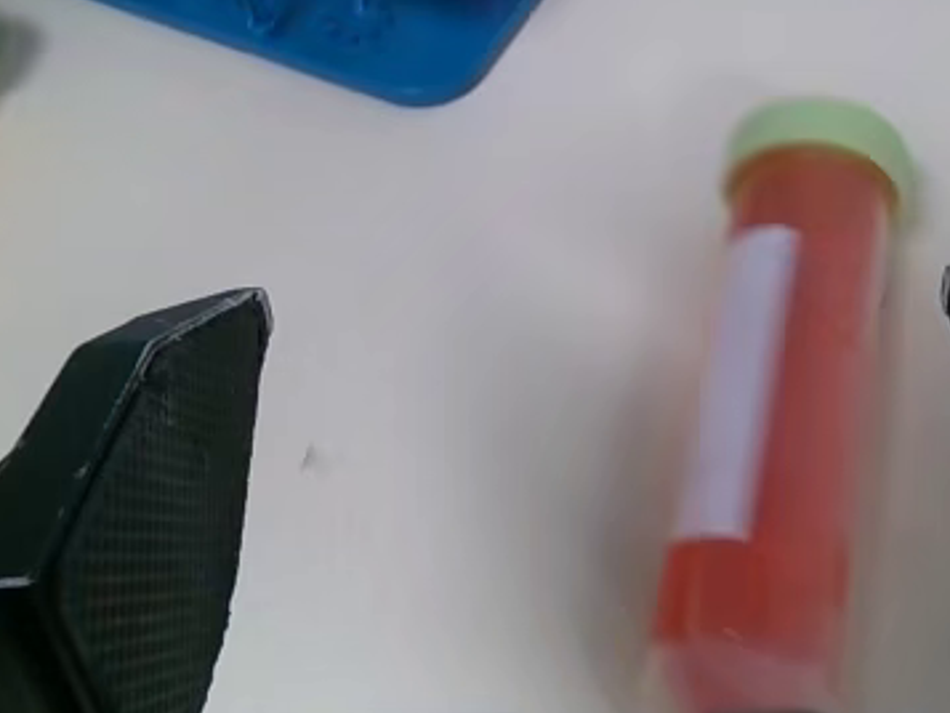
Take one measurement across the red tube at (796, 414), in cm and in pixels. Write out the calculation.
Real span ≈ 2.9 cm
Opposite edges: (704, 402), (870, 424)
Span in pixels = sqrt((870 - 704)^2 + (424 - 402)^2) = 167 px
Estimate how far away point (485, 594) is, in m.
0.180
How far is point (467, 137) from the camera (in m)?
0.239
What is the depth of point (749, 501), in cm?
16.2
